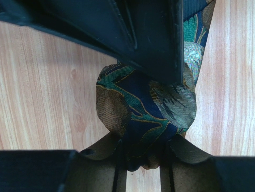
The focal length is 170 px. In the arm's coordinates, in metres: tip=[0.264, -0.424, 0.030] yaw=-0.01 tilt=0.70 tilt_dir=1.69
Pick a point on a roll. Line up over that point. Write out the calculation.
Roll: pixel (145, 104)
Spot straight below the gripper: (145, 119)
Error right in the picture ≈ 0.005 m
Error up in the picture ≈ 0.024 m
Picture right, in the arm's axes = (cos(yaw), sin(yaw)) = (cos(-0.01), sin(-0.01)) = (1.000, -0.010)
Picture up, in the arm's axes = (-sin(yaw), cos(yaw)) = (0.010, 1.000)
Move = error right × picture right + error up × picture up = 0.005 × (1.000, -0.010) + 0.024 × (0.010, 1.000) = (0.005, 0.024) m
New position = tip + move = (0.264, -0.424) + (0.005, 0.024) = (0.269, -0.400) m
Distance to move = √(0.005² + 0.024²) = 0.025 m
Lined up to begin with (within 0.02 m)? 0.025 ≥ 0.02, so no
